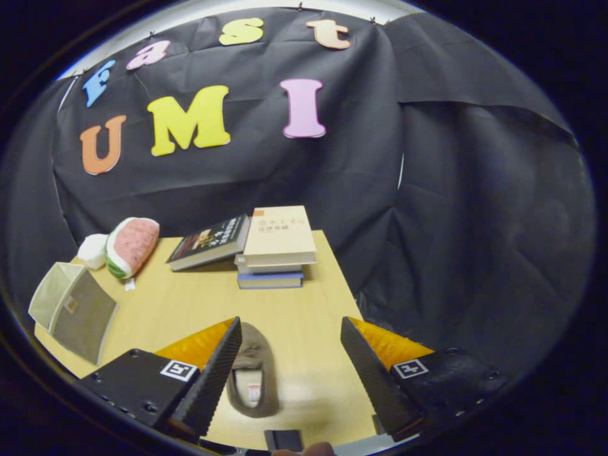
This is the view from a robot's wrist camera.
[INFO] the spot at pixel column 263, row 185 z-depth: 80 cm
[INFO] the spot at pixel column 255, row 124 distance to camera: 67 cm
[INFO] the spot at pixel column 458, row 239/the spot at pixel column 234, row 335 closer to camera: the spot at pixel column 234, row 335
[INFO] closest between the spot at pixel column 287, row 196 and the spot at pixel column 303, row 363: the spot at pixel column 303, row 363
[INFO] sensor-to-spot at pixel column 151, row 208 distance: 72 cm
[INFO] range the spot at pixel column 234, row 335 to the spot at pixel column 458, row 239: 72 cm
